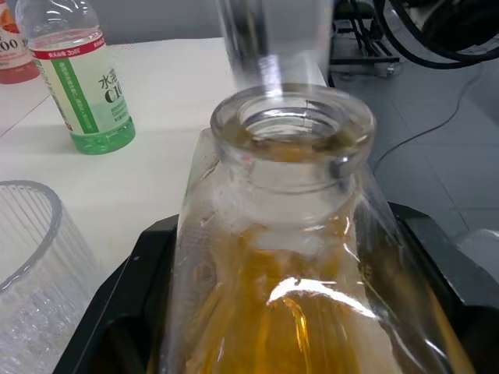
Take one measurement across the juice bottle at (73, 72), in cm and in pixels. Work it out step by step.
True span ≈ 6.1 cm
Opposite edges: (46, 83), (111, 58)
Span in pixels = √((111 − 46)² + (83 − 58)²) = 70 px
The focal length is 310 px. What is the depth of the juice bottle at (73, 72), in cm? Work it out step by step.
Distance = focal length × true span ÷ span in pixels = 310 × 6.1 ÷ 70 = 27.0 cm
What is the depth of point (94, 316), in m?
0.060
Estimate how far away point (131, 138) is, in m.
0.326
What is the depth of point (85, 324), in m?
0.059
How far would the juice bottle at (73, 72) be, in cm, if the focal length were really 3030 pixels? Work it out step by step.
Distance = focal length × true span ÷ span in pixels = 3030 × 6.1 ÷ 70 = 264.0 cm
